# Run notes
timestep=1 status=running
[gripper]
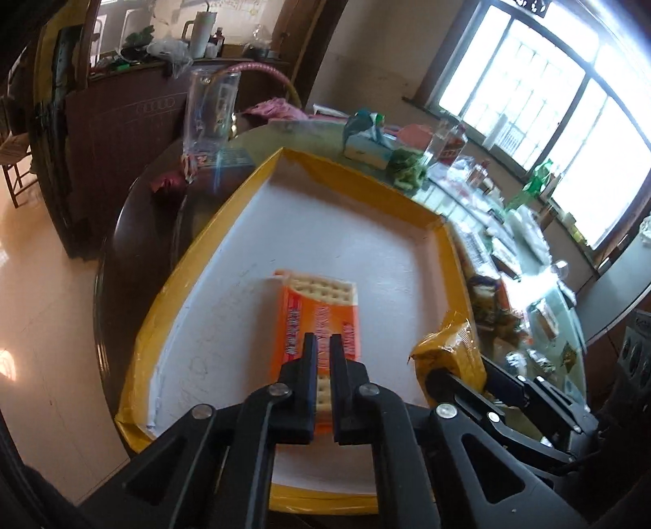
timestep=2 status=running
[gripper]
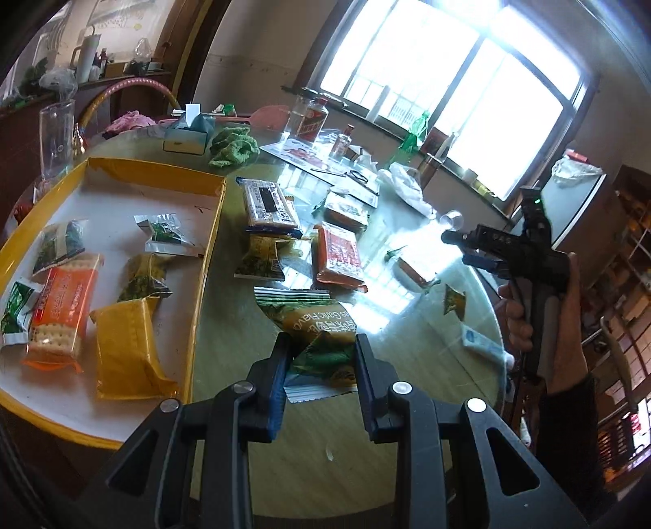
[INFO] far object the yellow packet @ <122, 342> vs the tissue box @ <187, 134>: The tissue box
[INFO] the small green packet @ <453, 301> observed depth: 0.372m
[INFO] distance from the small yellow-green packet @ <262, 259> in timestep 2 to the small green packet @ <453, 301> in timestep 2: 0.308m
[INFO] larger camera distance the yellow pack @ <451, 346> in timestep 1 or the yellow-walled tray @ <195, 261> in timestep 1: The yellow-walled tray
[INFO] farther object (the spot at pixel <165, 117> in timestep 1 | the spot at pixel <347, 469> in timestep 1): The spot at pixel <165, 117> in timestep 1
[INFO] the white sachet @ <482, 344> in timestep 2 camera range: 0.387m
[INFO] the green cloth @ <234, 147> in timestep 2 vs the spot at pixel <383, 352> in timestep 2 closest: The spot at pixel <383, 352> in timestep 2
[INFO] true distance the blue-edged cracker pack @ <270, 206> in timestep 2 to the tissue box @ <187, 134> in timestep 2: 0.258m
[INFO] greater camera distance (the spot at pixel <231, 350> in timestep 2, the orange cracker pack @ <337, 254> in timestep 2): The orange cracker pack @ <337, 254> in timestep 2
